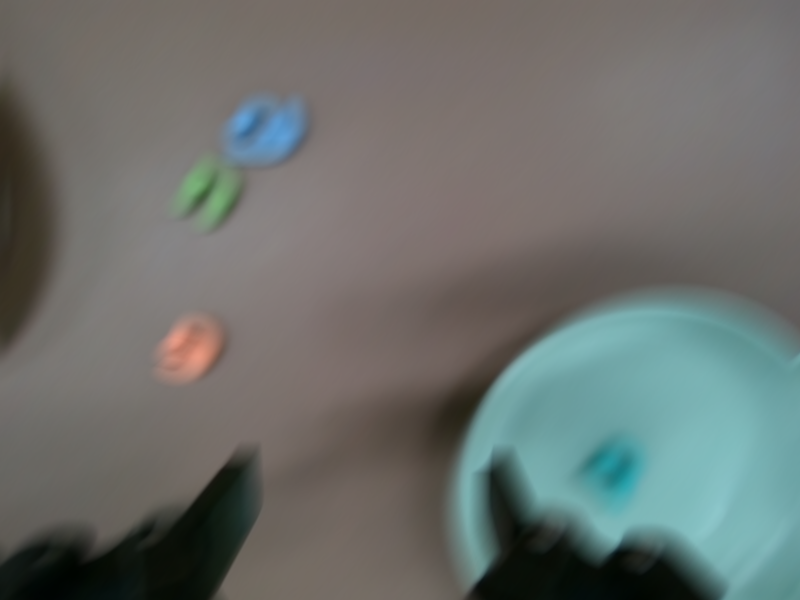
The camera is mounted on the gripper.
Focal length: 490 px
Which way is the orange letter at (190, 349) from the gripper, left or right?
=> Left
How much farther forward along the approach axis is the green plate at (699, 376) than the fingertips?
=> About 92 mm
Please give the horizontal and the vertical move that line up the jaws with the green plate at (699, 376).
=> 169 mm right, 10 mm up
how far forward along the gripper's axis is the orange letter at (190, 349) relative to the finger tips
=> About 87 mm
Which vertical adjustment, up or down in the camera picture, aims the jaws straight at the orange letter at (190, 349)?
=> Up
